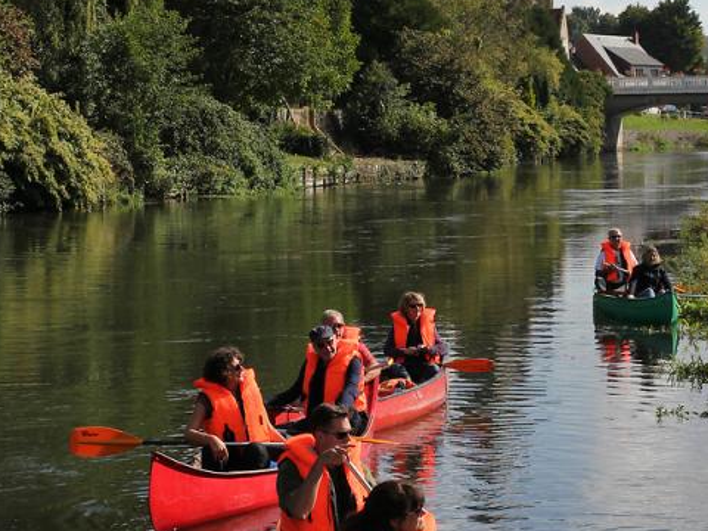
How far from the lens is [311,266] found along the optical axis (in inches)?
1408

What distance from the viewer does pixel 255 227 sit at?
149 ft

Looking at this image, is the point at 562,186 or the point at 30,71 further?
the point at 562,186

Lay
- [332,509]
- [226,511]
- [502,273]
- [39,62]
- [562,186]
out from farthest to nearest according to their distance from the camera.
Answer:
[562,186] > [39,62] > [502,273] > [226,511] > [332,509]

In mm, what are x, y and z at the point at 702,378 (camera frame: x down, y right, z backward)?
(1520, 4699, -21091)

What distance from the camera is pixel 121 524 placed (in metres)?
14.3

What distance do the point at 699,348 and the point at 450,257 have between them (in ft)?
47.9

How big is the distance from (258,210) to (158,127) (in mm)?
5908

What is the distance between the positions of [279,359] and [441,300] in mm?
7456

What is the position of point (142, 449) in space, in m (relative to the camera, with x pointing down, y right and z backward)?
(1.99, -2.30, -17.14)

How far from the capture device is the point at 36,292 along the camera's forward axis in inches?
1213

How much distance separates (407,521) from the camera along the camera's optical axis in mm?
9299

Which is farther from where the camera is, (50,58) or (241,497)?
(50,58)

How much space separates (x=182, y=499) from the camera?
45.2ft

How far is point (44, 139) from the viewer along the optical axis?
156 ft

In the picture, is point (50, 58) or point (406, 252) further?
point (50, 58)

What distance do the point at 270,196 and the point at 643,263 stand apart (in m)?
35.1

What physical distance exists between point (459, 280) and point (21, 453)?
16950mm

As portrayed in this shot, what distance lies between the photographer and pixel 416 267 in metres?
35.6

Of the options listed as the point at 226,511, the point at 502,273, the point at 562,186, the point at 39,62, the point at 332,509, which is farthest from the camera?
the point at 562,186

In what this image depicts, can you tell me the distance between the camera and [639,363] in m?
22.9

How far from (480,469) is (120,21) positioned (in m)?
39.6

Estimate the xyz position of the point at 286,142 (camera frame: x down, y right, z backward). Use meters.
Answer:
(-5.85, -3.19, -74.99)
